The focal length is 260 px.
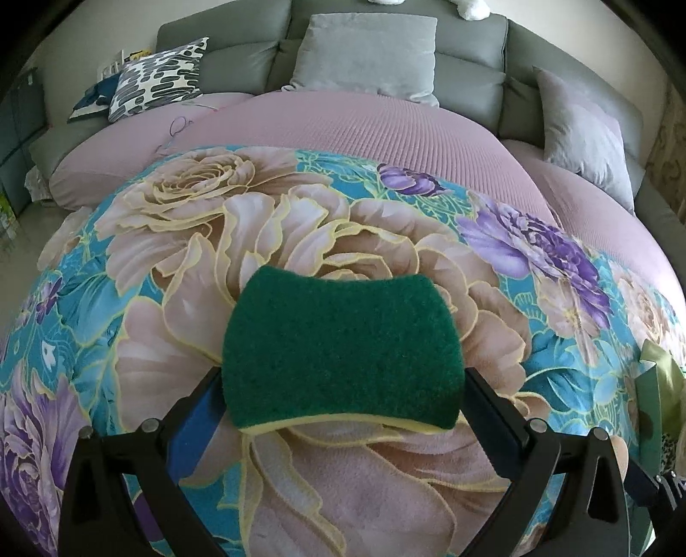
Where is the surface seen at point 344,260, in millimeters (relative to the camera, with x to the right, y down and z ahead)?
(2, -23, 172)

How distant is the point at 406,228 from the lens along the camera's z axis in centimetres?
19.7

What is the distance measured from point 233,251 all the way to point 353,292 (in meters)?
0.096

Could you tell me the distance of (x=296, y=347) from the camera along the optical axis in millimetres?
99

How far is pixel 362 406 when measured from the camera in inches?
3.45

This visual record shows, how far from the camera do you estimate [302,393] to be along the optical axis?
8.9 centimetres

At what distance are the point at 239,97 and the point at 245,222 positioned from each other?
0.798m

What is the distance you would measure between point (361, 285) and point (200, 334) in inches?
3.57

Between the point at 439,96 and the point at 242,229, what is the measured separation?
0.765m

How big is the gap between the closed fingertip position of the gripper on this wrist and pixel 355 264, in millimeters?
69

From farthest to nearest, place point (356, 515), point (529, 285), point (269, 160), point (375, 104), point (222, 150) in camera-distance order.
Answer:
point (375, 104) > point (222, 150) > point (269, 160) > point (529, 285) > point (356, 515)

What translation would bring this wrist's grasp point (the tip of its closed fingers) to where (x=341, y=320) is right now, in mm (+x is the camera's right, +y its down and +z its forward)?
(0, -24, -24)

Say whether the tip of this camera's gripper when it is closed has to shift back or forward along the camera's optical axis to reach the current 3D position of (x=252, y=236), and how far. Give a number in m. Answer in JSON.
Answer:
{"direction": "forward", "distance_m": 0.044}

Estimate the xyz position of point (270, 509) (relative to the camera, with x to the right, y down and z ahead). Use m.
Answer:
(-0.032, 0.097, 0.086)

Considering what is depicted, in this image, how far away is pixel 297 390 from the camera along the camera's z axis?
0.090 meters

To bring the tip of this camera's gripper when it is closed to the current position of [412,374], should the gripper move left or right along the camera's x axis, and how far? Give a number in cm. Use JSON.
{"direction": "right", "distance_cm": 2.7}

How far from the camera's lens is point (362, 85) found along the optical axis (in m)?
0.504

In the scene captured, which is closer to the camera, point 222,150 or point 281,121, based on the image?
point 222,150

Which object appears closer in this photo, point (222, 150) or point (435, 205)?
point (435, 205)

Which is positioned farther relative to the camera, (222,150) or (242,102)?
(242,102)

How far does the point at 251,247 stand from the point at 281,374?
105 mm

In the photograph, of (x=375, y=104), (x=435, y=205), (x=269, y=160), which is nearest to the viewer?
(x=435, y=205)

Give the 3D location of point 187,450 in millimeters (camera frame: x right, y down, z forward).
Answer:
(-49, 50, 63)

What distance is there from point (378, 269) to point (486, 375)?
0.095m

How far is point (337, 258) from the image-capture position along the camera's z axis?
17.2cm

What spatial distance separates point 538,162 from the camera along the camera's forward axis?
1.524 feet

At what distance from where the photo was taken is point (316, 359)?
0.096 metres
